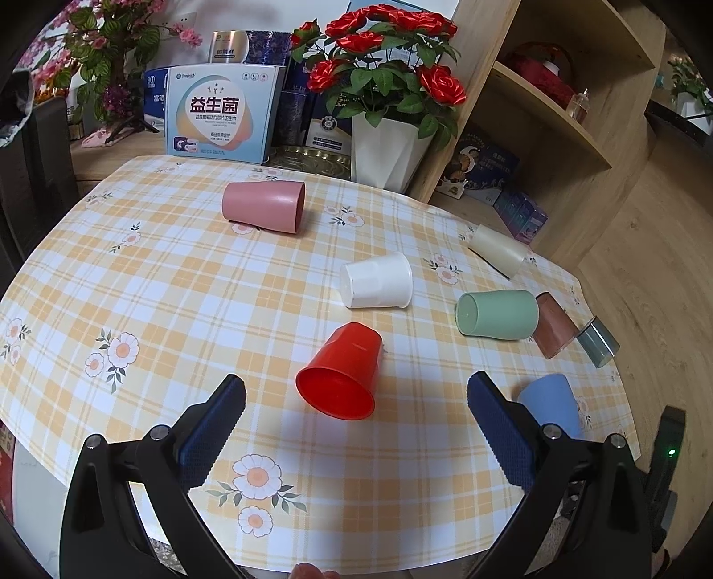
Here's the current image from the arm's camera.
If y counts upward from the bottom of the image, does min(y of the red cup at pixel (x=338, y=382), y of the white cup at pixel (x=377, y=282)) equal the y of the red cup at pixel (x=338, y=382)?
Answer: yes
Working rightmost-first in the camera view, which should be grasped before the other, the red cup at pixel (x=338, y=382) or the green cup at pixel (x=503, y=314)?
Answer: the green cup
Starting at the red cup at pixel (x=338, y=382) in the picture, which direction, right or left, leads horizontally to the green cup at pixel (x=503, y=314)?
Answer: right
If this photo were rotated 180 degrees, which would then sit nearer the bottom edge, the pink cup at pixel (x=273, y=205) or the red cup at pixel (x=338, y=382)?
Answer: the pink cup
